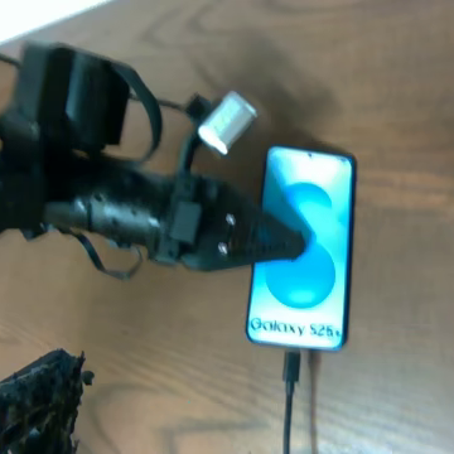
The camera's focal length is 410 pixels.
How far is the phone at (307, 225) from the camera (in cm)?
33.3
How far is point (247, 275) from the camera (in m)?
0.38
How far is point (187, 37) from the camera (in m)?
0.52
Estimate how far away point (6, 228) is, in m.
0.24
